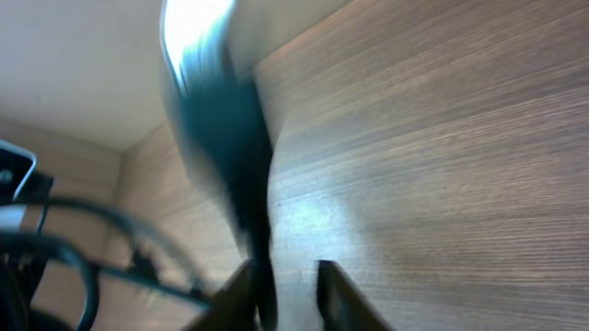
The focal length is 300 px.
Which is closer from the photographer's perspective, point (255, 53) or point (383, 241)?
point (383, 241)

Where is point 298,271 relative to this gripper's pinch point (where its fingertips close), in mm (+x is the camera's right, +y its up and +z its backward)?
(9, -99, -280)

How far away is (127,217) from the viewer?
2.592 feet

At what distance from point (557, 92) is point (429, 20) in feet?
0.51

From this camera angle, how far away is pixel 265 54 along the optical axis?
545mm

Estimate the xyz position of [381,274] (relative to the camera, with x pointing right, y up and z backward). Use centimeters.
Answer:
(9.2, -11.2, -30.5)

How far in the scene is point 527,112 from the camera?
25.6 centimetres

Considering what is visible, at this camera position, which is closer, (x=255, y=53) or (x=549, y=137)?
(x=549, y=137)

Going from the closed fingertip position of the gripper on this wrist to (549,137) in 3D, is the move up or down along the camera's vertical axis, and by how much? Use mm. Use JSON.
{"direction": "up", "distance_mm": 57}

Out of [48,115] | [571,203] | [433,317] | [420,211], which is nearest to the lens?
[571,203]

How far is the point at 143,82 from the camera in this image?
61.8cm

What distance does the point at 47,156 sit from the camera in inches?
31.54

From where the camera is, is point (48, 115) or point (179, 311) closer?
point (179, 311)

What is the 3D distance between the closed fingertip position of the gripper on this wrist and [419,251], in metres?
0.23

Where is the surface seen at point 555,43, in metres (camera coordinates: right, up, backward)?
(0.228, 0.105, -0.255)

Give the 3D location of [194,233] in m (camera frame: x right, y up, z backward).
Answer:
(-0.180, -0.127, -0.554)

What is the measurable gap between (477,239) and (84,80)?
28.58 inches

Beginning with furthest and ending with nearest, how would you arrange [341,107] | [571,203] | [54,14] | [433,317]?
[54,14] → [341,107] → [433,317] → [571,203]

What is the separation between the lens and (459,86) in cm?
30.0

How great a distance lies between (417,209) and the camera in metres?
0.30

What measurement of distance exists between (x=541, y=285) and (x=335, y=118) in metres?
0.27

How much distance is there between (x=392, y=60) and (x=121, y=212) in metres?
0.80

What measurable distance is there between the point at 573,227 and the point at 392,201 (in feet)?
0.46

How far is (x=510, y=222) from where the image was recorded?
24.4cm

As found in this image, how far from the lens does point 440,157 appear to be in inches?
11.61

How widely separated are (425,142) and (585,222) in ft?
0.45

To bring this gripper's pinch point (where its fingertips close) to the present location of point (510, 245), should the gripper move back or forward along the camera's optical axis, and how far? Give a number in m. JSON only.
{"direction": "forward", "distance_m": 0.146}
